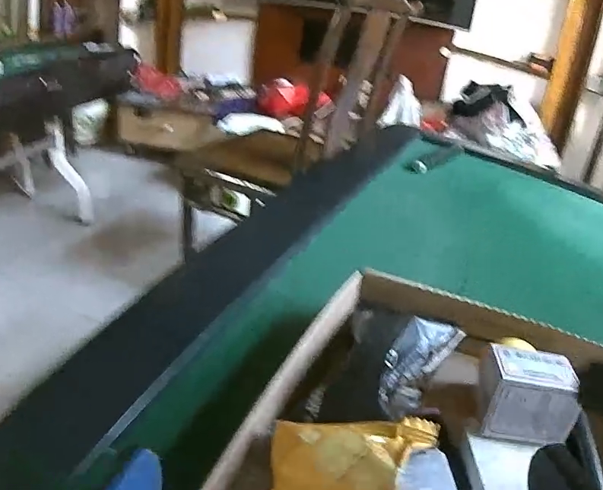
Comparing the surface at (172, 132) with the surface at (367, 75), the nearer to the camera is the surface at (367, 75).
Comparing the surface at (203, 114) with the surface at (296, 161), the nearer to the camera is the surface at (296, 161).
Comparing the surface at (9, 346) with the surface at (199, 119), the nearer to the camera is the surface at (9, 346).
